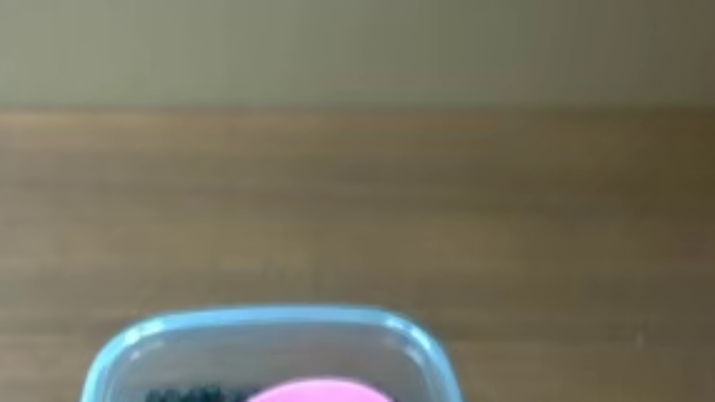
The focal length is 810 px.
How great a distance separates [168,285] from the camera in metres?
0.49

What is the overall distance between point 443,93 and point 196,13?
21.0cm

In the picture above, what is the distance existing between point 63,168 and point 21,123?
6.9cm

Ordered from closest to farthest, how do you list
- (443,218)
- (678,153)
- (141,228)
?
(141,228) < (443,218) < (678,153)

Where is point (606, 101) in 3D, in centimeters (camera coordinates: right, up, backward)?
(21.1, 8.5, -69.7)

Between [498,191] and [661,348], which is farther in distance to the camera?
[498,191]

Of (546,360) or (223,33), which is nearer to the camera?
(546,360)

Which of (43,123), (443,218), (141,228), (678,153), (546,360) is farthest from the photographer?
(678,153)

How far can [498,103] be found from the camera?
68.4 centimetres

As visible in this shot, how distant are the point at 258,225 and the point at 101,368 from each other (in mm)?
210

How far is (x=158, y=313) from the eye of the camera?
18.44 inches

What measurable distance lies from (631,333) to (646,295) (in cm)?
3.8

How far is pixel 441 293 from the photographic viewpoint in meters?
0.50

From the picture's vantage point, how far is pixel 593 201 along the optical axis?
1.949ft

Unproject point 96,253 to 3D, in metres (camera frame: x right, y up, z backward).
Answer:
(-0.164, -0.033, -0.502)

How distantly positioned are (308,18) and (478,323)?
270 millimetres

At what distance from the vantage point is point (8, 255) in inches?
19.46

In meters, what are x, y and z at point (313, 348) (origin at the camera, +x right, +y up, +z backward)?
(-0.021, -0.069, -0.381)

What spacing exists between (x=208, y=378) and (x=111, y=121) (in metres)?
0.30

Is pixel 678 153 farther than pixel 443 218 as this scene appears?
Yes

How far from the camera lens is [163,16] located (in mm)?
597

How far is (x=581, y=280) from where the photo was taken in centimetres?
52.4

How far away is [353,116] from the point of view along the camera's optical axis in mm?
656
